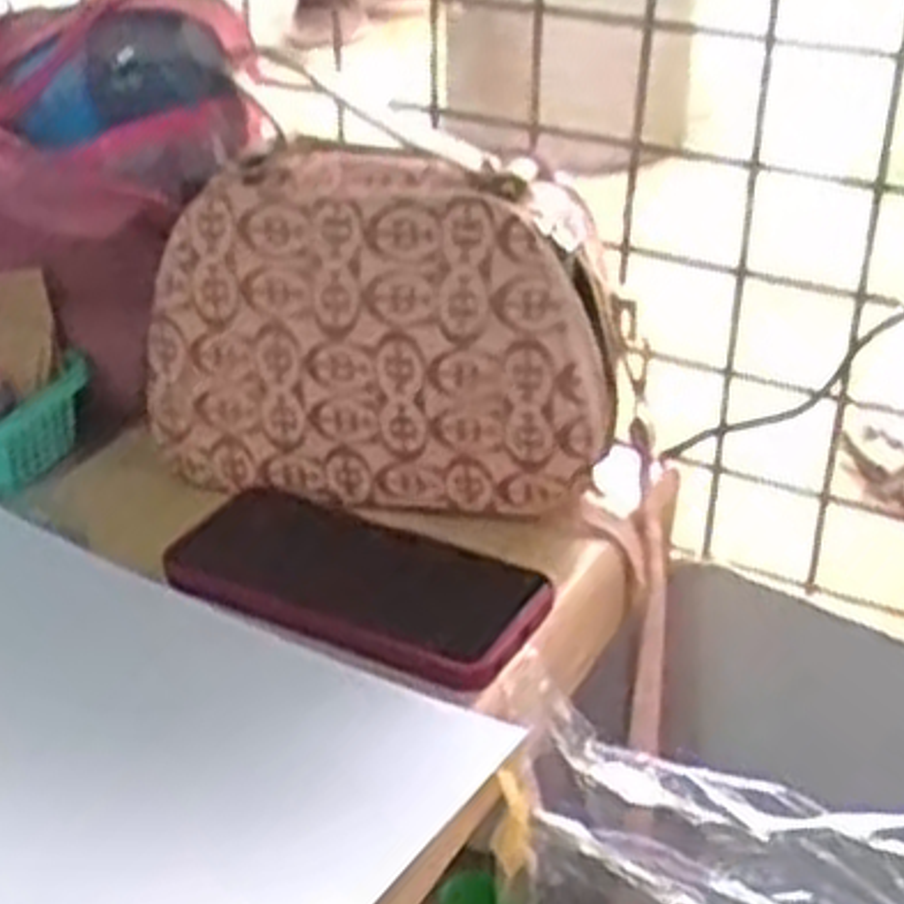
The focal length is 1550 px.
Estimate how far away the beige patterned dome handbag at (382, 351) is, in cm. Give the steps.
Edges: (147, 328), (617, 330)
Real size: about 21.5 cm
Size in pixels = sqrt((617 - 147)^2 + (330 - 328)^2) = 470 px
Depth = focal length * real size / size in pixels = 1550 * 21.5 / 470 = 70.9 cm
